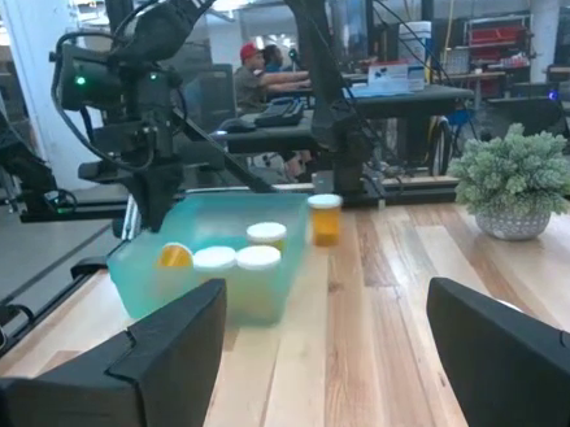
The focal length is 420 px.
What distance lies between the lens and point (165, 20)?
0.51m

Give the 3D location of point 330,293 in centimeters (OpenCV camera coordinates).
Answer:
(5.2, 9.2, 47.6)

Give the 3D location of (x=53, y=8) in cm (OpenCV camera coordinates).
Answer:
(-178.2, -158.1, 324.2)

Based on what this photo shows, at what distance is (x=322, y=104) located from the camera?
0.69m

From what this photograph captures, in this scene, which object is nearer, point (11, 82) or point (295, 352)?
point (295, 352)

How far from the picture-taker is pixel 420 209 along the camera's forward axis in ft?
2.36

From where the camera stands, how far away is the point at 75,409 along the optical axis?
4.4cm

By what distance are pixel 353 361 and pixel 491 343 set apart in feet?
1.00

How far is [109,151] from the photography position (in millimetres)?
482

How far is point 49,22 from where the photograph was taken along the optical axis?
325.3cm

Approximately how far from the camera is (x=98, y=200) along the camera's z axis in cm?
86.9

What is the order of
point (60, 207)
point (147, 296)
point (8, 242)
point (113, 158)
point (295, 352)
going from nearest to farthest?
point (295, 352) → point (147, 296) → point (113, 158) → point (60, 207) → point (8, 242)

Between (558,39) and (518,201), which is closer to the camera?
(518,201)

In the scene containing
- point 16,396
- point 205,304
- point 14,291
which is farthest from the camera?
point 14,291

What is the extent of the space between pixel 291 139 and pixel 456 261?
0.84 metres

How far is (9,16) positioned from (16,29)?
92mm

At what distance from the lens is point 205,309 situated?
0.09 m

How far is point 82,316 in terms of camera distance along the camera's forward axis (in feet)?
1.56

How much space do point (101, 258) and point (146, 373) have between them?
605 millimetres

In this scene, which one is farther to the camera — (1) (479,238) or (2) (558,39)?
(2) (558,39)

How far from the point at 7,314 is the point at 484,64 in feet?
13.83

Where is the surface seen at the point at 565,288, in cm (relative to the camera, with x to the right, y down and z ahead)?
(30.1, 8.1, 44.2)

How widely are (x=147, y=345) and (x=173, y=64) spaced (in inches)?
23.51
